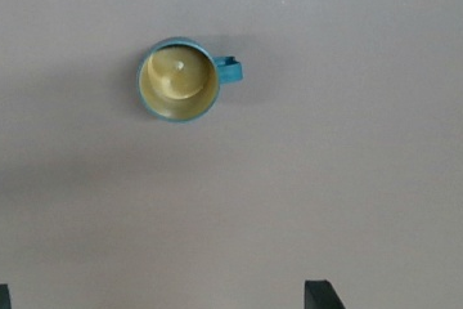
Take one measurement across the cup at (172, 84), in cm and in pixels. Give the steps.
True size ≈ 9.2 cm
Edges: (148, 108), (208, 52)
Size in the image = √((208 − 148)² + (108 − 52)²) = 82 px
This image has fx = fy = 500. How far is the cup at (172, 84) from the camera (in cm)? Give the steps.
Depth = focal length × true size / size in the image = 500 × 9.2 / 82 = 56.1 cm
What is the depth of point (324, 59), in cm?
58.4
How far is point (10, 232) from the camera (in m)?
0.63
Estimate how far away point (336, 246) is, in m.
0.64
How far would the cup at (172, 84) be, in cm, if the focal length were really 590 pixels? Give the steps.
Depth = focal length × true size / size in the image = 590 × 9.2 / 82 = 66.2 cm
